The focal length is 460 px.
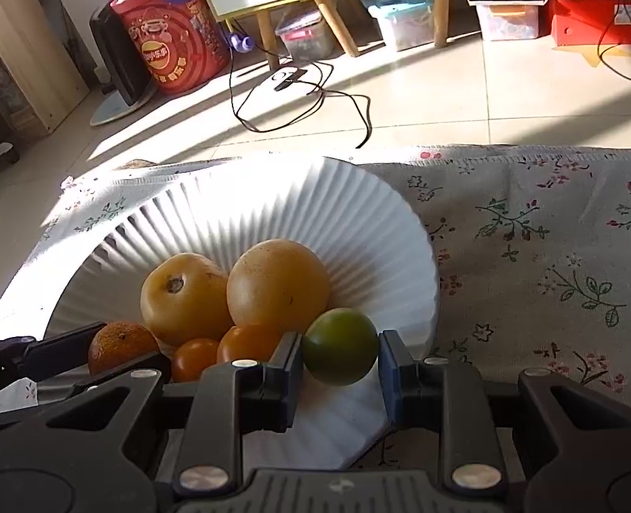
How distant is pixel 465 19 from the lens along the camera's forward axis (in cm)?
97.1

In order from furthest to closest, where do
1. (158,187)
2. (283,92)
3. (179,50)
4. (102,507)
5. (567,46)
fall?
(179,50), (283,92), (567,46), (158,187), (102,507)

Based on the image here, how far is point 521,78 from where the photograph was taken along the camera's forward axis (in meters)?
0.828

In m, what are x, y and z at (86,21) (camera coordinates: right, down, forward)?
(-0.859, -0.851, 1.399)

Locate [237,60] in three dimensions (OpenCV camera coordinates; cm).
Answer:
(-22.1, -54.3, 119.6)

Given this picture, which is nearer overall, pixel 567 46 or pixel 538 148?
pixel 538 148

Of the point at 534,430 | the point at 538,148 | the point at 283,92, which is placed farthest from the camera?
the point at 283,92

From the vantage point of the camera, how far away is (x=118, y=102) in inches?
53.88

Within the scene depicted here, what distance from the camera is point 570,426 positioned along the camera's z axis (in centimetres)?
6.3

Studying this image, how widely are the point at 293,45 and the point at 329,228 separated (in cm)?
100.9

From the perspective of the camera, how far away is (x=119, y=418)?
72mm

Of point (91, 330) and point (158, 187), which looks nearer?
point (91, 330)

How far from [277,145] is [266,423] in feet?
2.833

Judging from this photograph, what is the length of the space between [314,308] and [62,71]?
5.926 ft

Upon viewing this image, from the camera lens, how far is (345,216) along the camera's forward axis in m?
0.232

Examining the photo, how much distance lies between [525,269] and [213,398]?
17.0 cm

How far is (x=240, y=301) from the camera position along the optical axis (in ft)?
0.657

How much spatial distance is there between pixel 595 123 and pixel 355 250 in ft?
2.309

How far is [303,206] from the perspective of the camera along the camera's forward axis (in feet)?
0.820

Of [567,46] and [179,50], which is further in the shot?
[179,50]

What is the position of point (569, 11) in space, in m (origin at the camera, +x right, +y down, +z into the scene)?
(0.542, -0.524, 0.785)

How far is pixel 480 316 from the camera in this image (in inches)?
7.78

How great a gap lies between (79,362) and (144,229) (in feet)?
0.320
